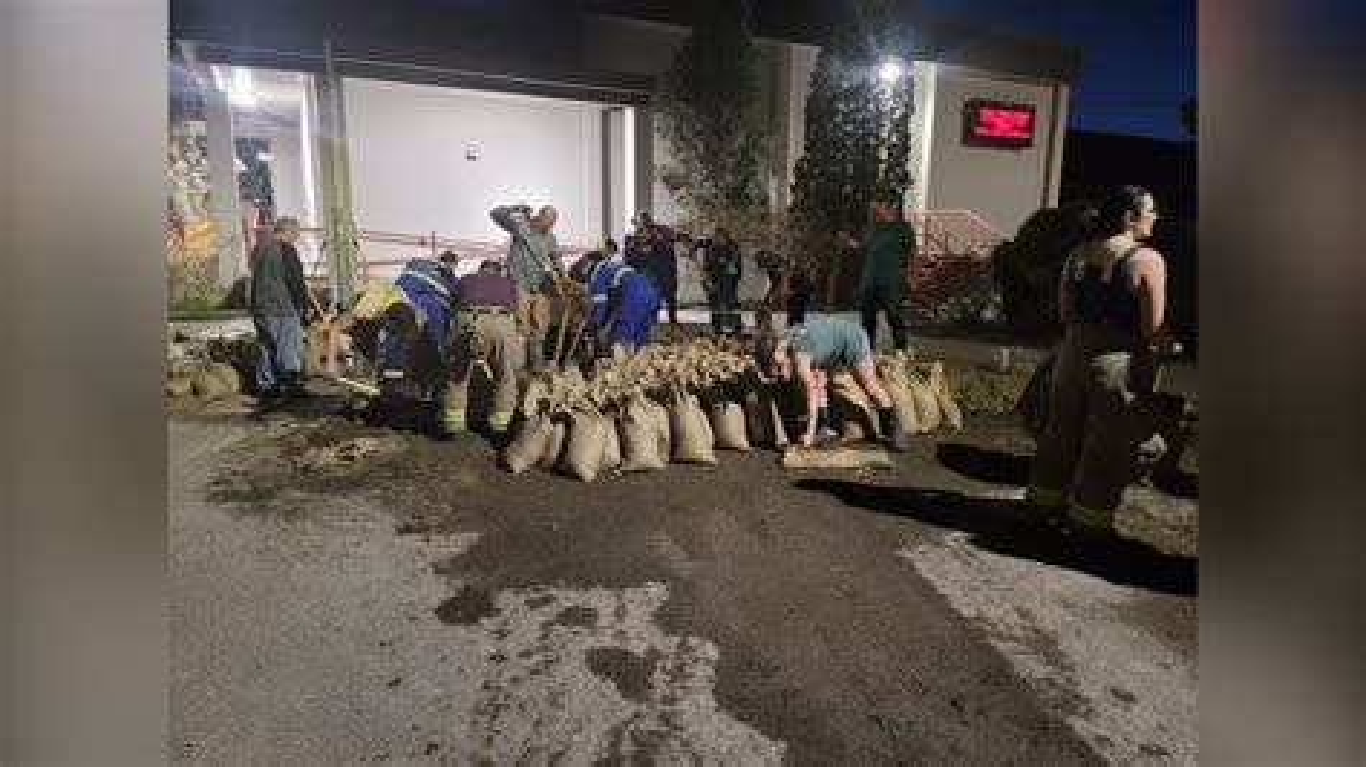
How big is the person wearing reflective vest located at (1102, 367) along its longest side?
a: 1.84 m
b: 1.03 m
c: 0.32 m
d: 0.57 m
a: 1.84 m
Determine the physical width of the person wearing reflective vest located at (1102, 367).
a: 0.12 m
b: 0.25 m
c: 0.52 m
d: 0.06 m
c: 0.52 m
